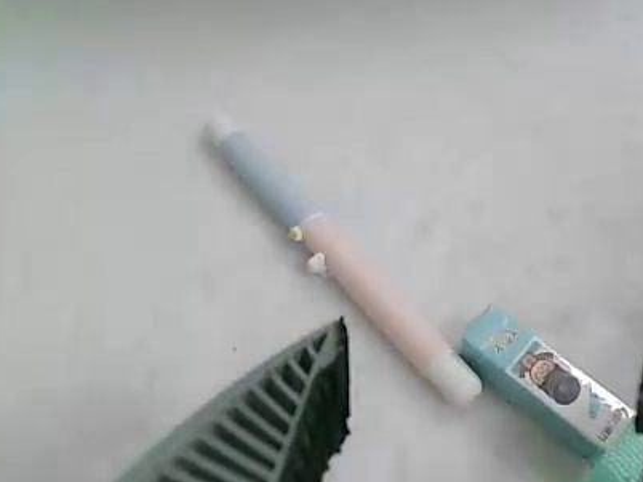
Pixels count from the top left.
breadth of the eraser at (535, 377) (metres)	0.018
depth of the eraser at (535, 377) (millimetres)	195
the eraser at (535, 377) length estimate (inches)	1.9
